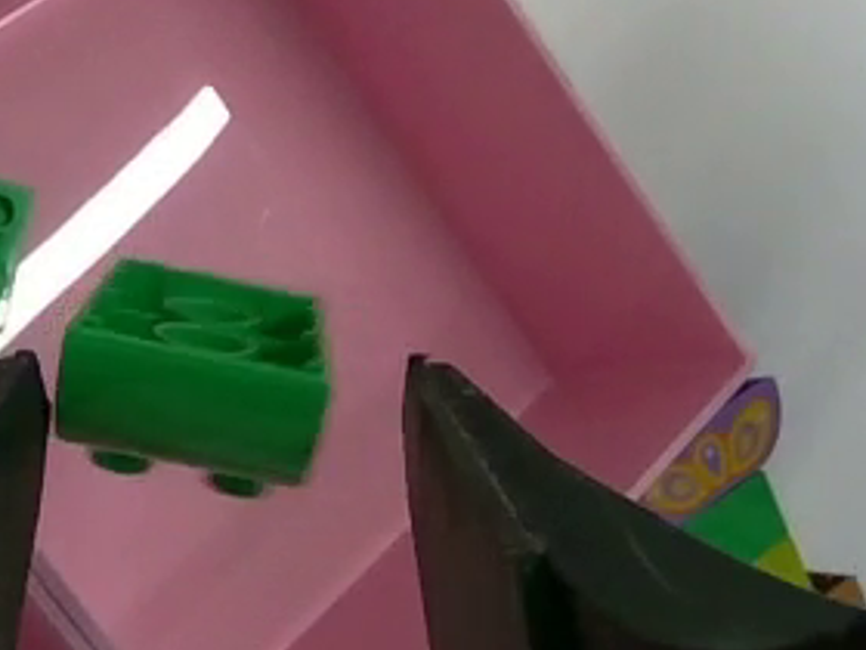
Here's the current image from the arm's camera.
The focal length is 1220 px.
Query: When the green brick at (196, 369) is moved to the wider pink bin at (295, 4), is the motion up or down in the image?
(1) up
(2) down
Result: 1
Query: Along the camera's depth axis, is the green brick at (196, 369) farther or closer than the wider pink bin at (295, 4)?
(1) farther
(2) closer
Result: 2
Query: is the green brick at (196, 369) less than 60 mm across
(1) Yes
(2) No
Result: 1
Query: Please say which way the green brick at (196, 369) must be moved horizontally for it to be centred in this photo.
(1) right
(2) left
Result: 1
